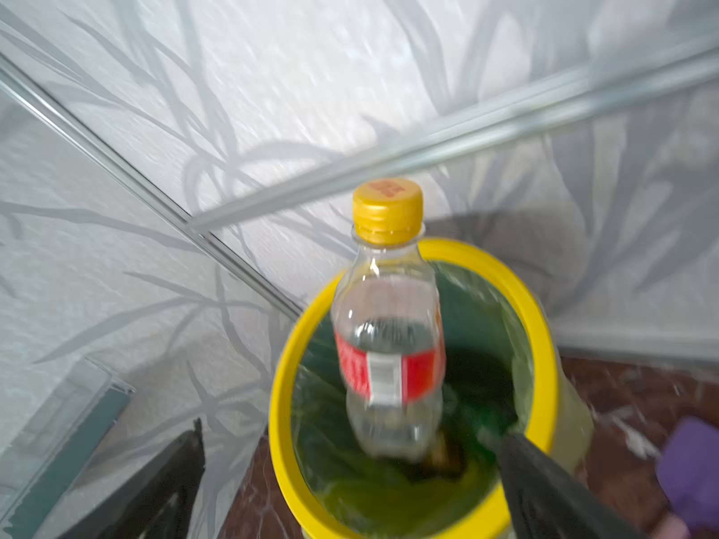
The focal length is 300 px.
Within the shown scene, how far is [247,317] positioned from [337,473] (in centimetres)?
55.7

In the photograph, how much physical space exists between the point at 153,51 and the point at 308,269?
424mm

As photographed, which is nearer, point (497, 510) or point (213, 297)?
point (497, 510)

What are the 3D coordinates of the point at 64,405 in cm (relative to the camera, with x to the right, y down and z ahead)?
(-51.2, 22.1, 50.1)

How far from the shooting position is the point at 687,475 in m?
0.341

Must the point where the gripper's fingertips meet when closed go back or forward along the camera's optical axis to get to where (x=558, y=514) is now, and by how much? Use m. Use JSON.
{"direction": "back", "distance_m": 0.024}

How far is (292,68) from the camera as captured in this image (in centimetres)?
32.0

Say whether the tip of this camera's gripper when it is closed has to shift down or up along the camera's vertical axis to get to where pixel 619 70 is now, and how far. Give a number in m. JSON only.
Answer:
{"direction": "up", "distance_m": 0.176}

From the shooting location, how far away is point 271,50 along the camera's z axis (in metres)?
0.313

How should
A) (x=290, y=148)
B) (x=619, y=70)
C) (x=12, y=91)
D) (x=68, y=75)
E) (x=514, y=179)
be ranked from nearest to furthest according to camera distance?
(x=619, y=70) → (x=514, y=179) → (x=290, y=148) → (x=68, y=75) → (x=12, y=91)

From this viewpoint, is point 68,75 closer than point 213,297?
Yes

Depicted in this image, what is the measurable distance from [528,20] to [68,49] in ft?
1.863

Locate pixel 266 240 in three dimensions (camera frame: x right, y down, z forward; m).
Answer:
(-0.197, -0.057, 0.634)

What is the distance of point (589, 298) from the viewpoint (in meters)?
0.441

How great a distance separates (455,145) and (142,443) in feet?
2.473

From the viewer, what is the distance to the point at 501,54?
24.8cm

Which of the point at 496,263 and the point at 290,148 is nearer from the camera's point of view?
the point at 496,263

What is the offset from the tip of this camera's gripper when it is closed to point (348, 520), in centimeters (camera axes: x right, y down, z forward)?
(-0.4, 13.8, 14.8)

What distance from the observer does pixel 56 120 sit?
0.516 meters

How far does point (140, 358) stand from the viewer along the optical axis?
59.9cm

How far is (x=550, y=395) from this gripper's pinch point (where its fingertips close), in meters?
0.167

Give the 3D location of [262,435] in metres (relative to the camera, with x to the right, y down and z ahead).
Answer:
(-0.259, 0.412, 0.790)

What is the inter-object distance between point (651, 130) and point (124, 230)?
785 millimetres

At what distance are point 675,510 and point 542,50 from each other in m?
0.454

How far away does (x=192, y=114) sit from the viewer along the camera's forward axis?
0.427m

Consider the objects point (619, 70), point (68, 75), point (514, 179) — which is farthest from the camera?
point (68, 75)

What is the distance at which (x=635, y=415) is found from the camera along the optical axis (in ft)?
1.307
